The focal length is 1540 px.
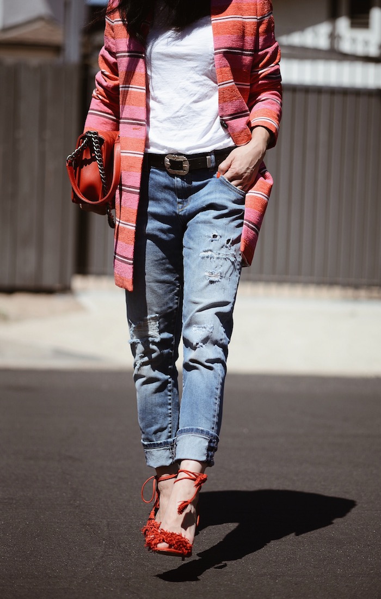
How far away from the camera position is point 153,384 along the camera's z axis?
16.2 feet

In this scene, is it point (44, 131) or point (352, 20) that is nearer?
point (44, 131)

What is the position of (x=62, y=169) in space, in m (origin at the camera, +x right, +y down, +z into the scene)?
(-1.33, -1.35, 15.98)

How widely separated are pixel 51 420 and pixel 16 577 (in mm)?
4391

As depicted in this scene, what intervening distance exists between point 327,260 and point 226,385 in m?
6.53

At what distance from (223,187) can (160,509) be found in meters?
1.02

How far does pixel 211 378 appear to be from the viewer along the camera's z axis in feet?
15.1

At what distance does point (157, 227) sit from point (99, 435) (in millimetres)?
3527

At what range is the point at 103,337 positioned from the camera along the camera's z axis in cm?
1386

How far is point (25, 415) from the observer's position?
29.5ft

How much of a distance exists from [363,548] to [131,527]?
2.78 ft

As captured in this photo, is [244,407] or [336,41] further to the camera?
[336,41]

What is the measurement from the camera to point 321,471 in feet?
23.1

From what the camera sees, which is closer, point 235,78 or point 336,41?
point 235,78

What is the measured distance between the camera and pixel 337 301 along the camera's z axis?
652 inches

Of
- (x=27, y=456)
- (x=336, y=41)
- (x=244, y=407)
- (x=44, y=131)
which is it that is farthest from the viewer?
(x=336, y=41)

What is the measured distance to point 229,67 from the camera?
4.62 m

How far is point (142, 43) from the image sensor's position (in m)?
4.73

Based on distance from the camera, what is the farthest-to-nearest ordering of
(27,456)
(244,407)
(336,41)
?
(336,41) > (244,407) > (27,456)

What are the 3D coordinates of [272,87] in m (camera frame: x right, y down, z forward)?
(0.26, -0.68, 4.91)

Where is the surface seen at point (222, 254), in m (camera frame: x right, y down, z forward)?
(0.10, -0.14, 4.63)

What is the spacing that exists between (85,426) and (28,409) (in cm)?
85

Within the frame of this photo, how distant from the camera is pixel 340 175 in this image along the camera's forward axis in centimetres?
1732
